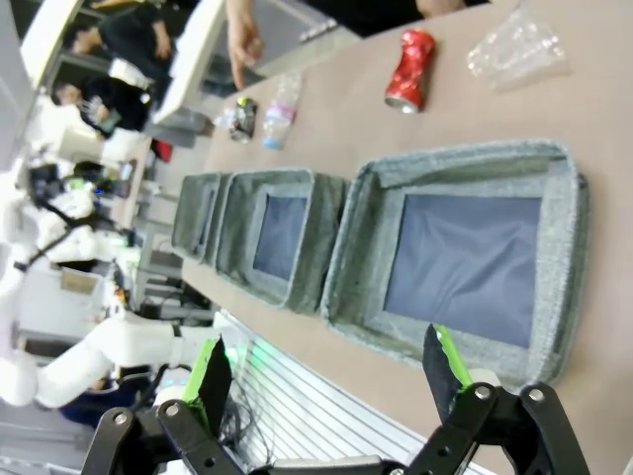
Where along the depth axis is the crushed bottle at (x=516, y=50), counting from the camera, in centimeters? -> 36.5 cm
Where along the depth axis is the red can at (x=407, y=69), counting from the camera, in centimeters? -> 45.9 cm
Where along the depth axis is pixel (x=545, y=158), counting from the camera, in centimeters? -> 28.0 cm
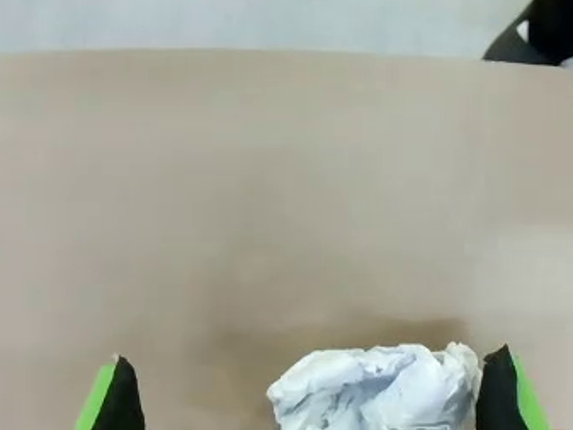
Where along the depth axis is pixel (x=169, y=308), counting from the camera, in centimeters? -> 16.5 cm
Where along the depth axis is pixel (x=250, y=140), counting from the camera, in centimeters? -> 16.2 cm
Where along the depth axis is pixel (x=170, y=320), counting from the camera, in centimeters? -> 16.5 cm
